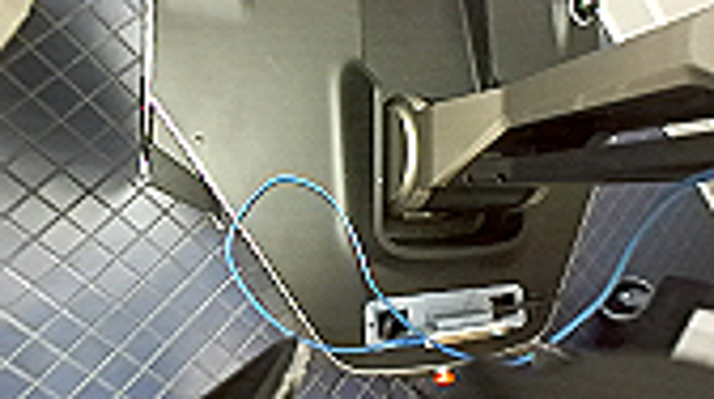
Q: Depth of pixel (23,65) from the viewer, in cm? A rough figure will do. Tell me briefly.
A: Roughly 58cm from the viewpoint.
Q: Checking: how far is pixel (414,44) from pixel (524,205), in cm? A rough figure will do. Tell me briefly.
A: Roughly 26cm.
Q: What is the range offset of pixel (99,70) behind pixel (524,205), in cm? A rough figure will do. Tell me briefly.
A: 19cm farther.
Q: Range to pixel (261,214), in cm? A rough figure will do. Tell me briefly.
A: Roughly 38cm from the viewpoint.
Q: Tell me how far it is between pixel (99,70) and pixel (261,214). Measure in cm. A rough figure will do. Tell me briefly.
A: Around 44cm.
